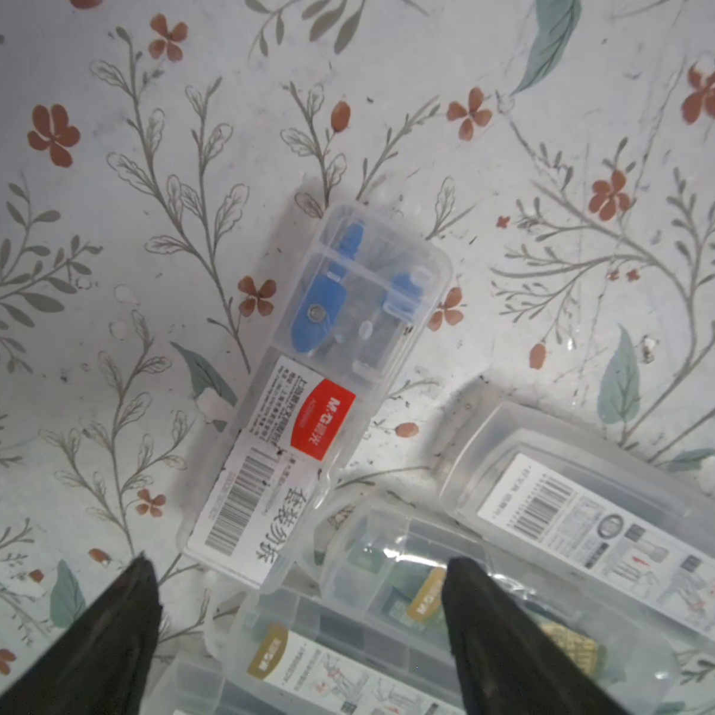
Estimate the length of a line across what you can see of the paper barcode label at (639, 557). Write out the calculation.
Physical span ~ 2.3 cm
Edge pixels: (621, 592), (656, 527)
Span in the image = sqrt((656 - 621)**2 + (592 - 527)**2) = 74 px
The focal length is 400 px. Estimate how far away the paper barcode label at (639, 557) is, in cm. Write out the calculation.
Depth = focal length * physical span / span in the image = 400 * 2.3 / 74 = 12.4 cm
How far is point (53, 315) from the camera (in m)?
0.14
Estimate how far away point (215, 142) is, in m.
0.12
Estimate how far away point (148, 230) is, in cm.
13.3
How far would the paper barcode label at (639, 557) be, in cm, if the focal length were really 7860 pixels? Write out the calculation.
Depth = focal length * physical span / span in the image = 7860 * 2.3 / 74 = 244.3 cm
